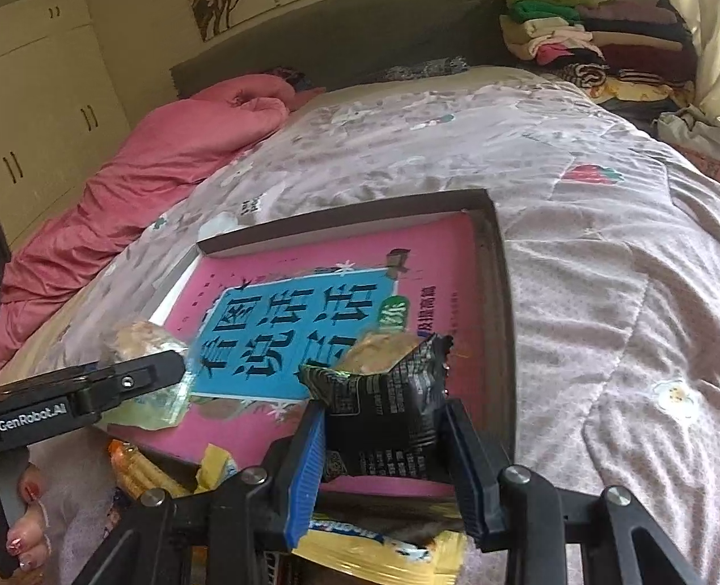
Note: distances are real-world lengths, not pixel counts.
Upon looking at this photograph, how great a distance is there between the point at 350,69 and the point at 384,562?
206.2 cm

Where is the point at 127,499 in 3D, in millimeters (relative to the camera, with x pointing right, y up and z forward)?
(-143, -118, 145)

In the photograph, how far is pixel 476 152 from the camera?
427 millimetres

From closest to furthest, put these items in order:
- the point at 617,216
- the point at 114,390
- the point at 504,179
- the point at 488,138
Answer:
the point at 114,390
the point at 617,216
the point at 504,179
the point at 488,138

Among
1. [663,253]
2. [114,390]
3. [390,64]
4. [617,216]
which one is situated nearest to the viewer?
[114,390]

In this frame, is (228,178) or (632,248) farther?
(228,178)

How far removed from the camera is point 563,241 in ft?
0.735

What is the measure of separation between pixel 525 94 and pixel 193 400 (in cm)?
86.4

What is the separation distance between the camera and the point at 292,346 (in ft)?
0.733

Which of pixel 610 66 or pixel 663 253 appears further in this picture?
pixel 610 66

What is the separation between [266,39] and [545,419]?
2.309 m

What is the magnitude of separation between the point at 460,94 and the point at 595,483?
2.778 feet

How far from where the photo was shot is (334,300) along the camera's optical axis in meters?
0.246

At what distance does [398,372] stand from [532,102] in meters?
0.772

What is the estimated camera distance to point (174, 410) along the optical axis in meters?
0.202

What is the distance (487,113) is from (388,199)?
1.518ft

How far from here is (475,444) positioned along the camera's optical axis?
0.271ft

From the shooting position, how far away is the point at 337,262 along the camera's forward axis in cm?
28.3

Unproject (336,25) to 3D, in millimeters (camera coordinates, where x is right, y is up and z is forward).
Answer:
(-166, 1510, 1535)

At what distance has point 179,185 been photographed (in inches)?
28.34

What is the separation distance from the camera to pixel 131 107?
2.085m

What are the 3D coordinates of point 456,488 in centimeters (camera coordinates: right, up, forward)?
(2.5, -5.3, 8.0)

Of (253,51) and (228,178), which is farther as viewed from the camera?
(253,51)
